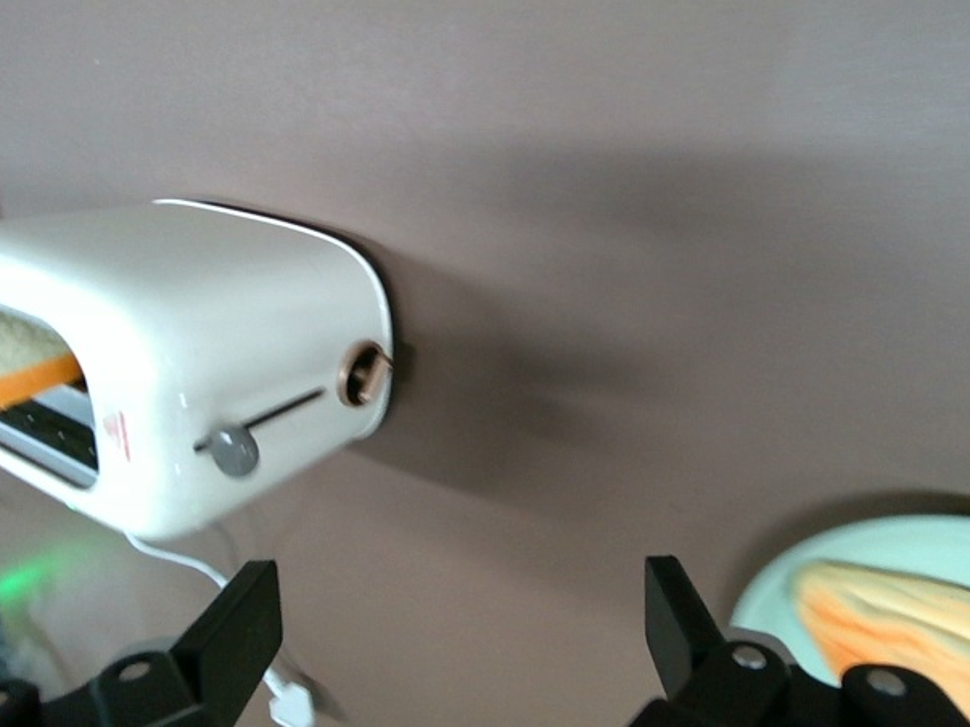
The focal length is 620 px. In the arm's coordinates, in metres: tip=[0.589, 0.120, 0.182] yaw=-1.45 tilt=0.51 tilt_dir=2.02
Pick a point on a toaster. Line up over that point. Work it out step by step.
Toaster: pixel (227, 317)
Where the gripper would land: (664, 350)
Error right in the picture: about -0.167 m
Error up in the picture: about 0.029 m
Picture right, in the arm's axes = (cos(yaw), sin(yaw)) = (cos(-1.45), sin(-1.45)) = (0.121, -0.993)
Picture up, in the arm's axes = (-sin(yaw), cos(yaw)) = (0.993, 0.121)
Move = error right * picture right + error up * picture up = -0.167 * (0.121, -0.993) + 0.029 * (0.993, 0.121) = (0.009, 0.169) m
New position = tip + move = (0.589, 0.120) + (0.009, 0.169) = (0.598, 0.289) m
Distance to move = sqrt(0.009^2 + 0.169^2) = 0.169 m
Lined up before the move (within 0.02 m)? 0.169 >= 0.02, so no
